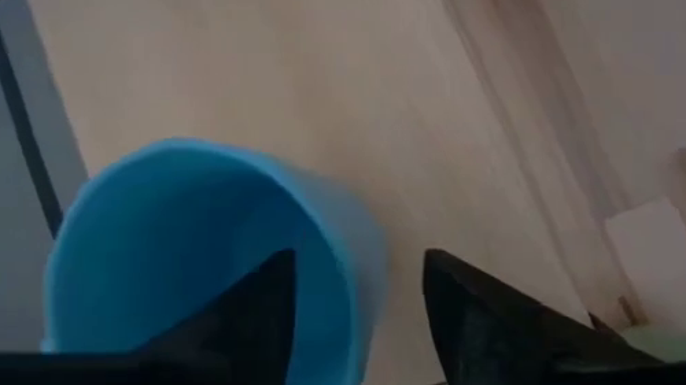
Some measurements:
Q1. find the forward offset of the blue mug located at (x=180, y=218) from the fingertips along the gripper's axis
A1. 5 cm

Q2. Which way, and how far, should the hand shift sideways to be centered on the blue mug located at (x=180, y=218)?
A2. left: 6 cm

